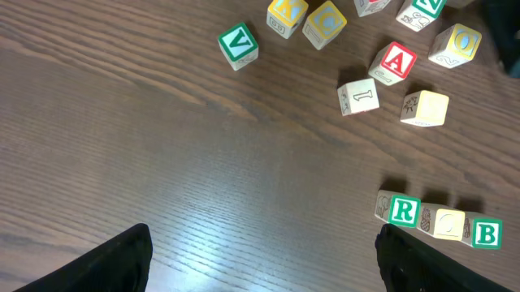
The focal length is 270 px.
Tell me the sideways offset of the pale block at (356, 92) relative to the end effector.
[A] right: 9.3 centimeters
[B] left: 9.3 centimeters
[A]
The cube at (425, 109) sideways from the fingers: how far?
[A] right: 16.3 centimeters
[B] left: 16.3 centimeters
[A]
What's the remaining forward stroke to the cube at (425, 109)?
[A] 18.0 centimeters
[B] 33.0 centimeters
[A]
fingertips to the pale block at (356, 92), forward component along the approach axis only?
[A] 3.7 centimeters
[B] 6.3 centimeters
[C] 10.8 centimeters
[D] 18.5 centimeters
[D]
